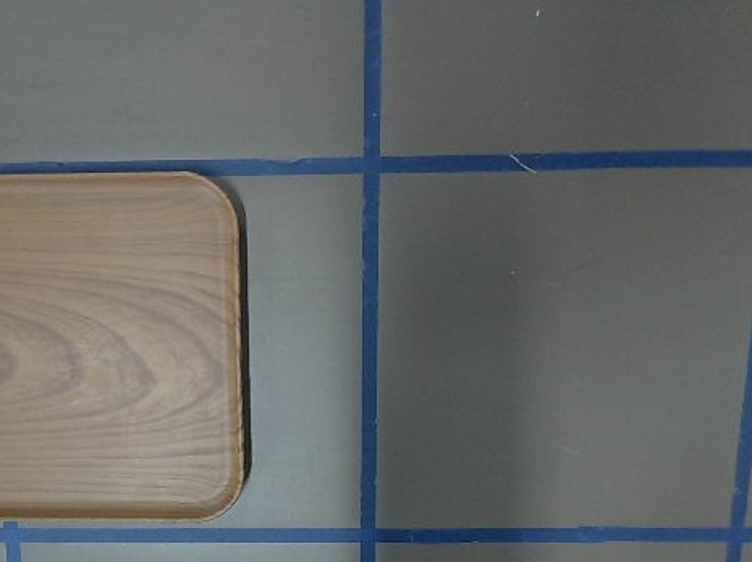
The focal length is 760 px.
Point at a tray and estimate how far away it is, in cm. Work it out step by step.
Location: (8, 346)
Edge pixels: (7, 176), (7, 515)
Apparent size = 515 - 176 = 339 px
Real size ~ 22.1 cm
Distance = focal length * real size / apparent size = 760 * 22.1 / 339 = 49.5 cm
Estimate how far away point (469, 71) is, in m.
0.443
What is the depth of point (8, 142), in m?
0.460
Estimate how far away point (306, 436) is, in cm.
49.1
